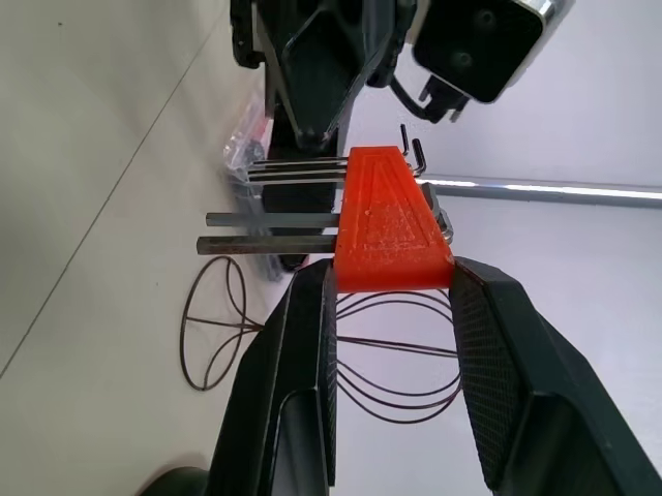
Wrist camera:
What's the 3D distance the spot at pixel (x=501, y=62) to the spot at pixel (x=348, y=261)? [inches] 4.1
What's the 3D distance the spot at pixel (x=101, y=187) to the spot at pixel (x=600, y=390)? [inches] 13.4
What's the 3D distance the spot at pixel (x=313, y=364) to the spot at pixel (x=232, y=247)? [inches] 2.6
